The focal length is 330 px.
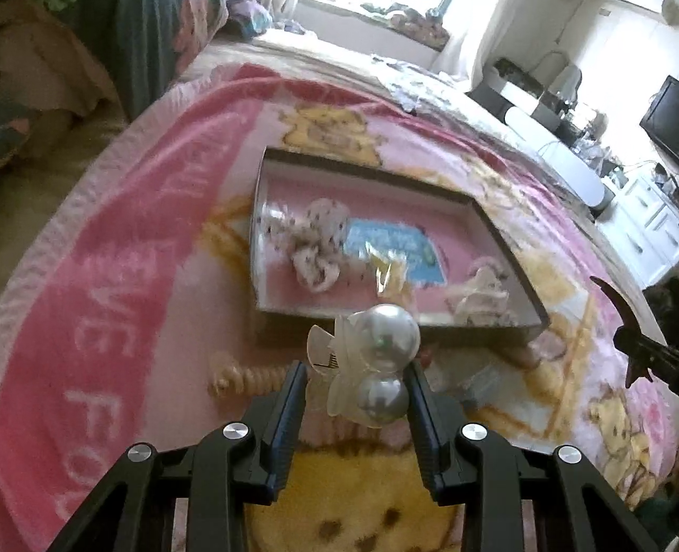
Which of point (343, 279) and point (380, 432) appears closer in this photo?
point (380, 432)

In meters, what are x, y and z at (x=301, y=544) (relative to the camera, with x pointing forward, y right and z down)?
(0.134, -0.023, 0.147)

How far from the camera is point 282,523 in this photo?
14.0 cm

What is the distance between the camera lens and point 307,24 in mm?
2081

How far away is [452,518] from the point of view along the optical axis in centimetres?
16.5

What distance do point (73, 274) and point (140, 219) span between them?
0.09m

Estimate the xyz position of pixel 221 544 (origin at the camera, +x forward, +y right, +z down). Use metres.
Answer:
(0.041, -0.022, 0.048)

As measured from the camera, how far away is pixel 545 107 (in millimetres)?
1817

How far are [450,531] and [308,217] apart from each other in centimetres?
27.2

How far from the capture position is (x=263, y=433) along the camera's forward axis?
0.08m

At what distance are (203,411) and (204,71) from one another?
0.72 metres

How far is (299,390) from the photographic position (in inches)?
3.96

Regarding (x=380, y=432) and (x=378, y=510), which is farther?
(x=380, y=432)

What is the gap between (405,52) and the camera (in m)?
2.33

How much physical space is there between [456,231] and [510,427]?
270mm

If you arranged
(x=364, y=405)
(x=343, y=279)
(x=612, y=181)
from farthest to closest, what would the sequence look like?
(x=612, y=181), (x=343, y=279), (x=364, y=405)

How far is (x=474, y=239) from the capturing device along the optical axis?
1.393ft

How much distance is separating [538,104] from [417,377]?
2.56 metres

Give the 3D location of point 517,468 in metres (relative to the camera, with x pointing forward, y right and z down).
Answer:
(0.058, 0.042, 0.045)

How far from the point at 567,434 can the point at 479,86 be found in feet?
9.79

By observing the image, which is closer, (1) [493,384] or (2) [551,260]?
(1) [493,384]

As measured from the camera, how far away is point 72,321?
175 mm

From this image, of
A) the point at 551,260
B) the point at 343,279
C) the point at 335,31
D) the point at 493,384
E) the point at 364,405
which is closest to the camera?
the point at 364,405
